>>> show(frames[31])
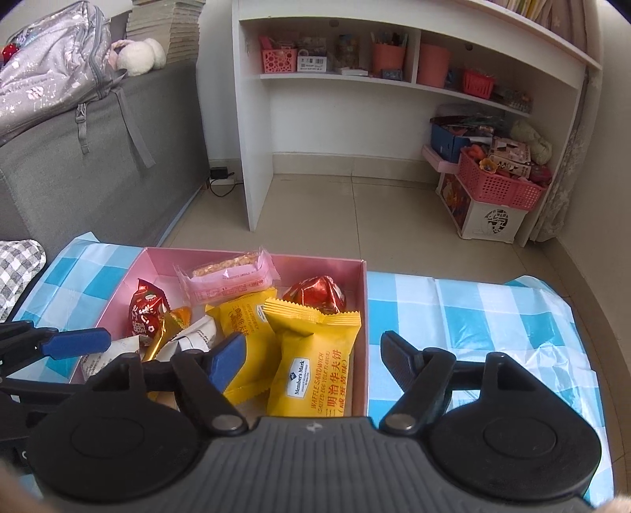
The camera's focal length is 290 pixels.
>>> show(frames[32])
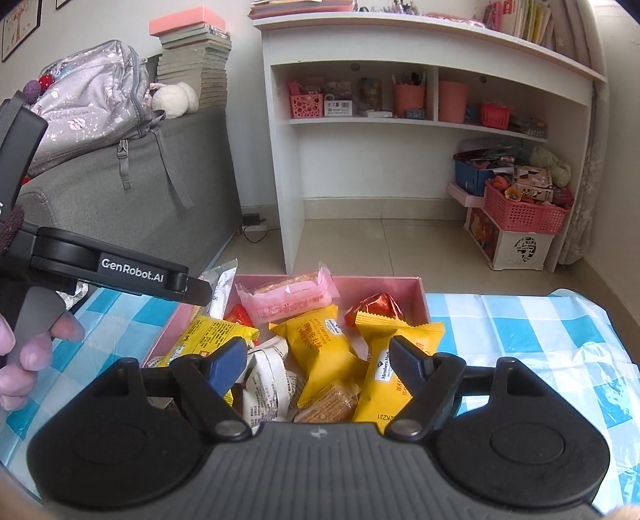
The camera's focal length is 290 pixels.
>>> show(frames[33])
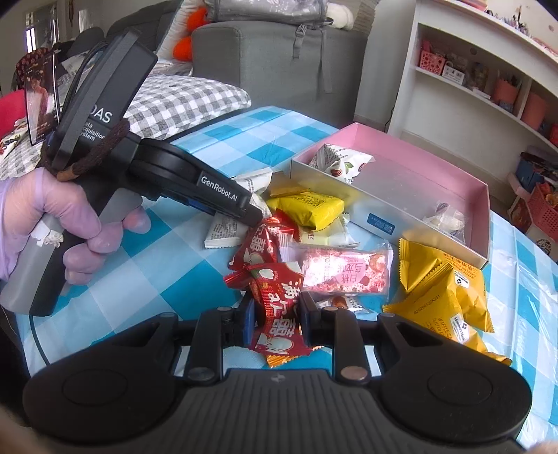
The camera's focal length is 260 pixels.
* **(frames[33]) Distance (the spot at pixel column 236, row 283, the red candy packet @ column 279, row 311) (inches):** 1.4
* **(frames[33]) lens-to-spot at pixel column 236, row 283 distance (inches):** 5.9
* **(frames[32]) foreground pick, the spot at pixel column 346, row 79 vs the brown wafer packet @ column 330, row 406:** brown wafer packet @ column 330, row 406
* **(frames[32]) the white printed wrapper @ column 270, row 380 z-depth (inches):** 8.3
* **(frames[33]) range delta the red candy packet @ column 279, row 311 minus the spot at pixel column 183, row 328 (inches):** 1.6
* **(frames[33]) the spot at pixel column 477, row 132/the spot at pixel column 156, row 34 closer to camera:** spot at pixel column 477, row 132
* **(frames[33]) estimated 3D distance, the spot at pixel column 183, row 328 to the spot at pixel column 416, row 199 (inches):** 13.7
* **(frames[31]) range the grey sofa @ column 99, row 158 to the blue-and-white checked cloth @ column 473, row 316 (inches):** 28.1
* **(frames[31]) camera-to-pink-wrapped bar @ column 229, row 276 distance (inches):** 10.3
